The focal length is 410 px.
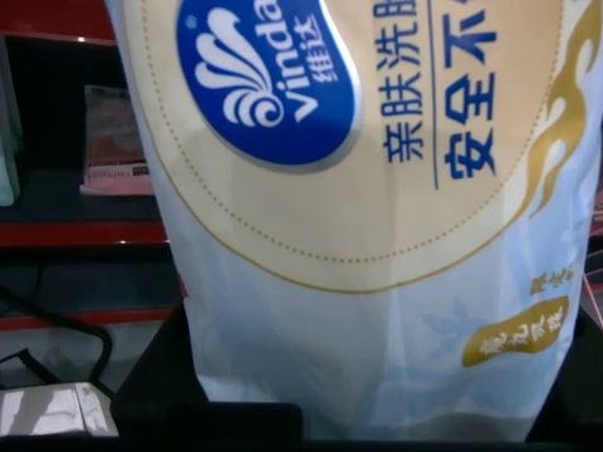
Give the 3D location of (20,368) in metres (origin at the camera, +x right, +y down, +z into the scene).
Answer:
(-0.641, 0.327, 0.987)

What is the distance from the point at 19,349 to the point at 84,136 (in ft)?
2.015

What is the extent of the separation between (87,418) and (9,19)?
79.8 centimetres

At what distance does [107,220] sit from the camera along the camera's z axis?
2.199ft

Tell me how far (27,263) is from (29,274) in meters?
0.027

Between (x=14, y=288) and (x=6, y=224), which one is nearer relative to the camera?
(x=6, y=224)

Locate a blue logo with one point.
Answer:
[273,88]

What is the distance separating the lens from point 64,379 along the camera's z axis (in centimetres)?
101.1

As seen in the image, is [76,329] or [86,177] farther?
[76,329]

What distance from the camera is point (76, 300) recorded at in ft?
3.287

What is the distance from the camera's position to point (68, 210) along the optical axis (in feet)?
2.191

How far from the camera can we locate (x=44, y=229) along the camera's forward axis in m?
0.656

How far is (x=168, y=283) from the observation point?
3.437 ft

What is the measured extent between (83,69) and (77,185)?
22.0cm

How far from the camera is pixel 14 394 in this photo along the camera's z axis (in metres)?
0.874

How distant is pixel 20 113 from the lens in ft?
2.325

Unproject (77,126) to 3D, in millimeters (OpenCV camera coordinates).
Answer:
(-383, -171, 731)
